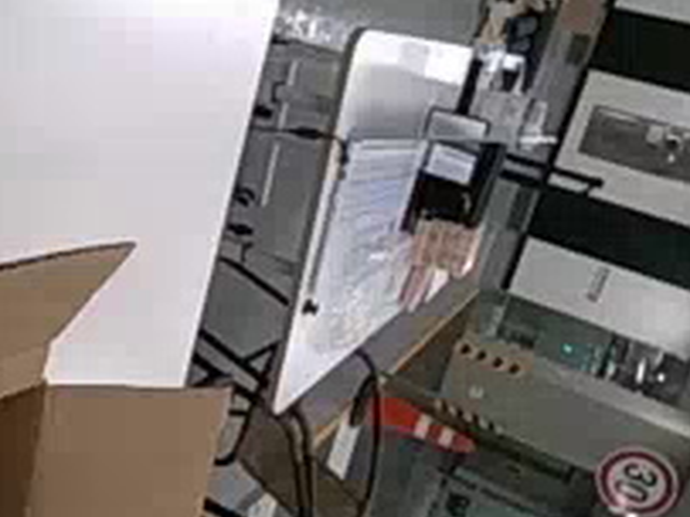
Of the point at x=368, y=236 and the point at x=627, y=232, the lower depth value goes to the point at x=368, y=236.
The point at x=504, y=481 appears at a camera distance of 1162 cm.
The camera is separated from the point at x=130, y=294 by 48 cm.
The point at x=15, y=35 and the point at x=368, y=236 are 93 cm apart.
The depth at the point at x=15, y=35 is 33 cm.
The point at x=620, y=403 sits 802 cm from the camera.
The point at x=130, y=294 and the point at x=620, y=403 sit about 828 cm from each other.
